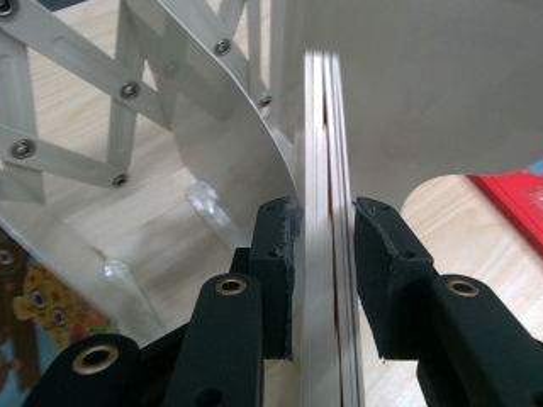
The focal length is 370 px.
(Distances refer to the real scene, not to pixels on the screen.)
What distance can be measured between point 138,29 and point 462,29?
0.386 ft

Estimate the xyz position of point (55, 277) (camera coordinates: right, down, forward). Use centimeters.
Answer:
(-9.8, 3.4, 17.2)

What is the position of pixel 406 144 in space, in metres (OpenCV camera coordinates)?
(0.064, -0.028, 0.171)

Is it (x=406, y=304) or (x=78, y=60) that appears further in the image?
(x=78, y=60)

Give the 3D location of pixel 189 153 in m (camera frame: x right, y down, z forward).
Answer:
(-0.047, -0.029, 0.217)

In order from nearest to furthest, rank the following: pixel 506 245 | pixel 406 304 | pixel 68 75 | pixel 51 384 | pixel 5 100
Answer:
1. pixel 51 384
2. pixel 406 304
3. pixel 5 100
4. pixel 506 245
5. pixel 68 75

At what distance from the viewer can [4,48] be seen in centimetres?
12.2

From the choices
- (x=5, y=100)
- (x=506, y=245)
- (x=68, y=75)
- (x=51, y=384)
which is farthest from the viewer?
(x=68, y=75)

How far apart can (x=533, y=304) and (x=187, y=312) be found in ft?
0.725

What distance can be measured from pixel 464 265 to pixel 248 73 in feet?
0.609

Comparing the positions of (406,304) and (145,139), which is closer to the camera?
(406,304)

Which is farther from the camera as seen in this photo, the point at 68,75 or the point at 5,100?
the point at 68,75

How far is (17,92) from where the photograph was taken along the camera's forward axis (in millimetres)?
135

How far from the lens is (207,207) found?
248 millimetres

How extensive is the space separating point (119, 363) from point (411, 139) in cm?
15.0

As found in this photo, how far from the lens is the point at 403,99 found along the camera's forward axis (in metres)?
0.156

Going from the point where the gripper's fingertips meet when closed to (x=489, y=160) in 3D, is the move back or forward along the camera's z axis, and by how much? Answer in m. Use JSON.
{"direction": "forward", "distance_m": 0.025}

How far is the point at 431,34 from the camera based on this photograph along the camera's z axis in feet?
0.419

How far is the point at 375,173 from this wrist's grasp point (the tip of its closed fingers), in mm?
102

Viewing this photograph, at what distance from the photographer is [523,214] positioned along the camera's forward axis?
246 mm

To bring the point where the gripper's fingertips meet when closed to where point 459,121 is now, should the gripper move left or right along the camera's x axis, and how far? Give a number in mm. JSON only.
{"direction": "right", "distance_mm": 57}

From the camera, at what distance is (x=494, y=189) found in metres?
0.255

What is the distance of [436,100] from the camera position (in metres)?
0.143

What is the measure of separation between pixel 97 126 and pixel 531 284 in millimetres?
323

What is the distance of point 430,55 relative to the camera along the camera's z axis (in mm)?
133

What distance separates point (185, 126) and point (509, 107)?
0.461 feet

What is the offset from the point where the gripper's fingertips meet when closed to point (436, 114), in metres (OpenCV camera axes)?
(0.052, -0.044, 0.034)
